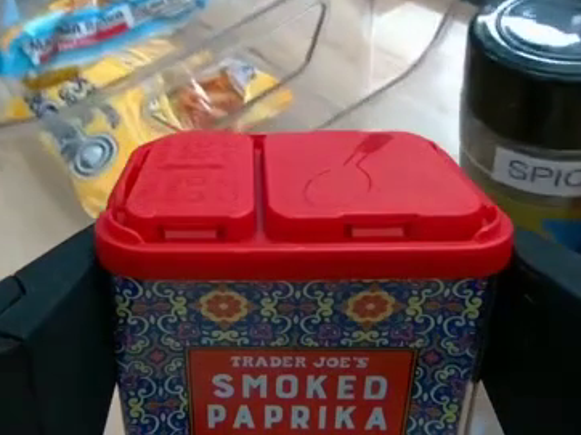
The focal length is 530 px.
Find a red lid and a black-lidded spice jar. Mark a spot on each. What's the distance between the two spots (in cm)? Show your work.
Red lid: pixel (302, 262), depth: about 7.6 cm
Black-lidded spice jar: pixel (567, 85), depth: about 11.1 cm
Difference in the image plane: about 6.7 cm
Depth difference = 11.1 - 7.6 = 3.5 cm
Distance = sqrt(difference in the image plane^2 + depth difference^2) = sqrt(6.7^2 + 3.5^2) = 7.6 cm
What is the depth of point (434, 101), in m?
0.278
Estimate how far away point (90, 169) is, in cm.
23.2
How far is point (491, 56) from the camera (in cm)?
12.2
